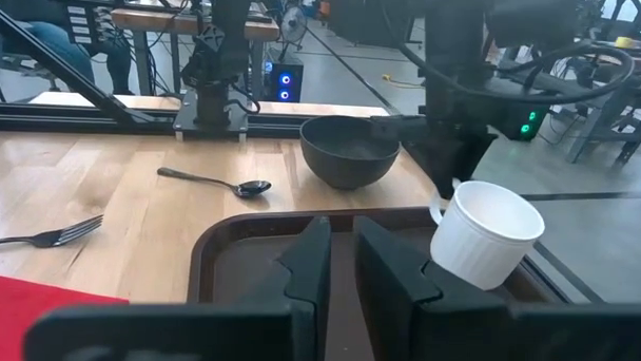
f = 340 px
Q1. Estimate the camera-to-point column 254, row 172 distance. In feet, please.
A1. 1.7 feet

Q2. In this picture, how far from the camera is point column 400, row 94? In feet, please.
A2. 11.7 feet

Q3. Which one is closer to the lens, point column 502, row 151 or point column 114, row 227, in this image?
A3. point column 114, row 227

